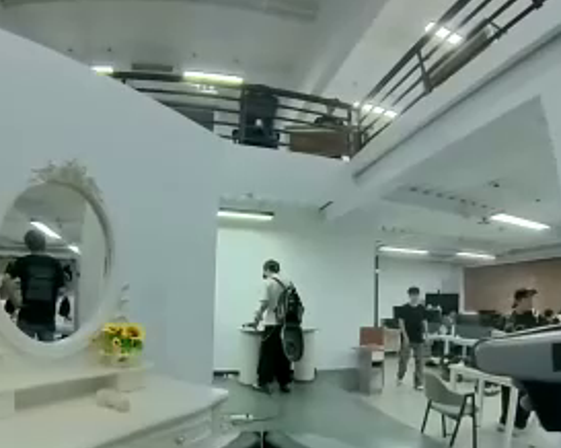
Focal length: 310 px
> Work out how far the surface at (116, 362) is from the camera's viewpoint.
0.94 metres
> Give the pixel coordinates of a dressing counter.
(66, 432)
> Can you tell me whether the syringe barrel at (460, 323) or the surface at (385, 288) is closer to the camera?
Not in view
